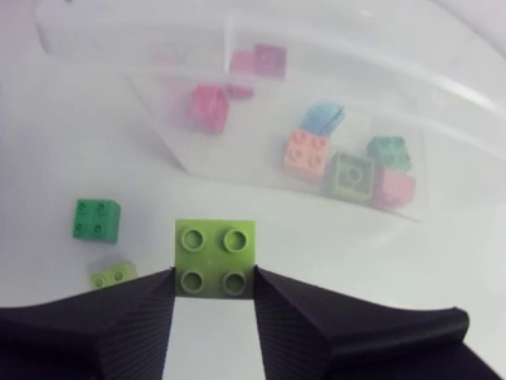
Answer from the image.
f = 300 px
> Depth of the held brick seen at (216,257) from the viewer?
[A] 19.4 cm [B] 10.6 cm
[B]
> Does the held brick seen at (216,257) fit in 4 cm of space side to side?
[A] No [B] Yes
[B]
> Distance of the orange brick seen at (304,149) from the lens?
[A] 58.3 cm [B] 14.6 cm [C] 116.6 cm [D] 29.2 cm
[B]
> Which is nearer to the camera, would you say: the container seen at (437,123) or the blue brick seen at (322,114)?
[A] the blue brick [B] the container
[B]
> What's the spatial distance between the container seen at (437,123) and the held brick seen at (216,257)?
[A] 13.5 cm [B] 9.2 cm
[B]
